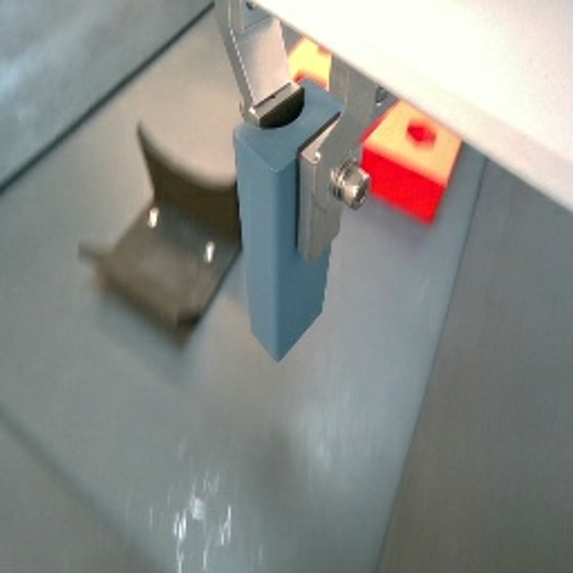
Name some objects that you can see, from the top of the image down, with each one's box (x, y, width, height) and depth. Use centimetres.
- red block with hole: [363, 103, 98, 121], 36.8 cm
- dark curved metal bracket: [81, 125, 161, 204], 36.3 cm

